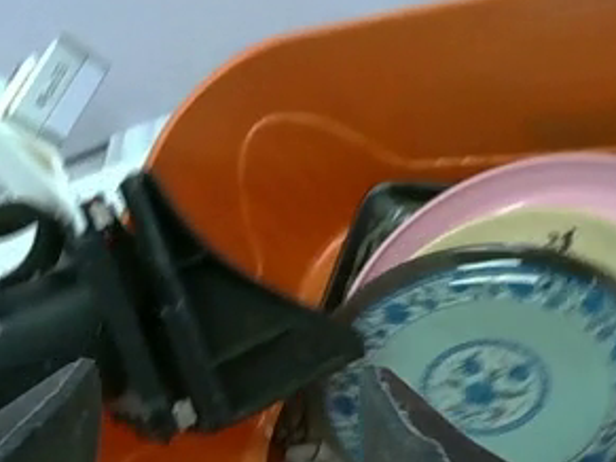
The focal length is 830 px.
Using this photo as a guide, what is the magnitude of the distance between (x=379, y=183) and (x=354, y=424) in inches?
6.54

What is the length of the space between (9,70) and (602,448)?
2.054ft

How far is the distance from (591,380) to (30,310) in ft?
0.74

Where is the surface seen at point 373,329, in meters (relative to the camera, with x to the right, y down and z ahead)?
(0.031, 0.048, 0.398)

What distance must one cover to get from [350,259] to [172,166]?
0.373ft

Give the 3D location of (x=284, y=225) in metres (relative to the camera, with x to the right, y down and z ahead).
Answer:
(-0.015, -0.003, 0.512)

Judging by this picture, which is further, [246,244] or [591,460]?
[246,244]

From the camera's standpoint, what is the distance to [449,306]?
38.4 centimetres

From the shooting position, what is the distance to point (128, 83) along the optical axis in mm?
761

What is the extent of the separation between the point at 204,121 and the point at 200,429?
0.679 feet

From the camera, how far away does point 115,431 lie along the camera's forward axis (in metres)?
0.39

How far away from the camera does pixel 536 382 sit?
1.168ft

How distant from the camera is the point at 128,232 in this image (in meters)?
0.30

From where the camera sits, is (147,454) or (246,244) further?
(246,244)

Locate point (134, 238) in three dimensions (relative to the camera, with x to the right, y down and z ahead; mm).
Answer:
(-64, 3, 303)

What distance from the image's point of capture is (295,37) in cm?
44.0

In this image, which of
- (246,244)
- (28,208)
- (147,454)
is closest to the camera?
(28,208)

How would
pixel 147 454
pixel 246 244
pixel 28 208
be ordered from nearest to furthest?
pixel 28 208, pixel 147 454, pixel 246 244

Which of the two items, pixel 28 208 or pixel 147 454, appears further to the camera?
pixel 147 454

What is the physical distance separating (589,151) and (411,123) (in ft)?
0.31

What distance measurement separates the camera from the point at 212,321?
31.3 centimetres

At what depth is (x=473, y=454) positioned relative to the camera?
0.318ft

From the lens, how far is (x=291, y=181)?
503 millimetres
